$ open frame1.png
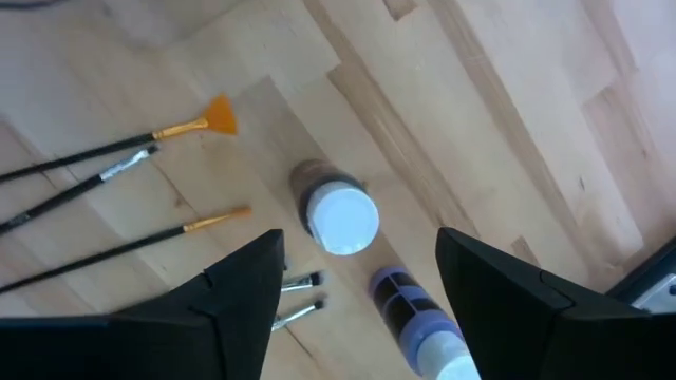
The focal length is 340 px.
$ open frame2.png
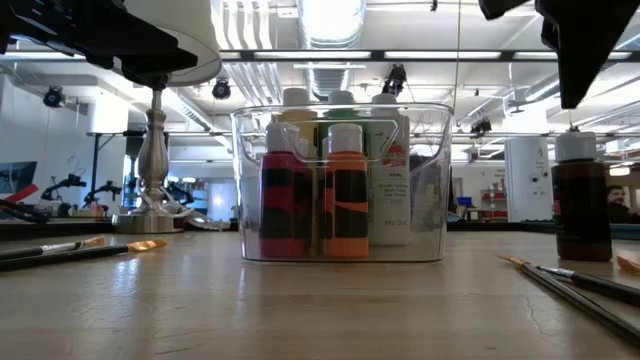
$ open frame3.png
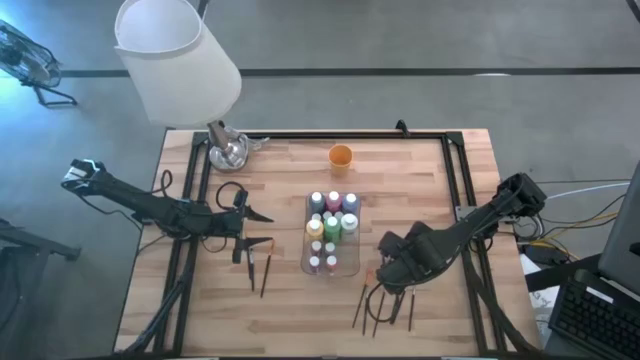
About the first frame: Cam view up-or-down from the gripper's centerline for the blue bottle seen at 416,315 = down
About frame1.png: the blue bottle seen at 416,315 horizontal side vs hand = right
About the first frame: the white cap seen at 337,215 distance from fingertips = 26 millimetres
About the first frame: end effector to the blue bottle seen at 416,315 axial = 55 millimetres
